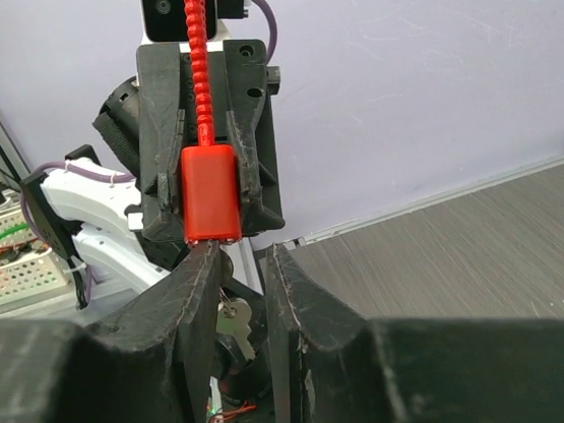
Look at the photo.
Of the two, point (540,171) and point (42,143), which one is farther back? point (540,171)
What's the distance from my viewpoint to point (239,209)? 144mm
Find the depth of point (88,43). 571mm
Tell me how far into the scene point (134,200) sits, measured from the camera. 392mm
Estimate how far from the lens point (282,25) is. 626mm
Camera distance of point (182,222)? 153mm
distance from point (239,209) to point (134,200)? 276mm
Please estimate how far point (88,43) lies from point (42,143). 169mm
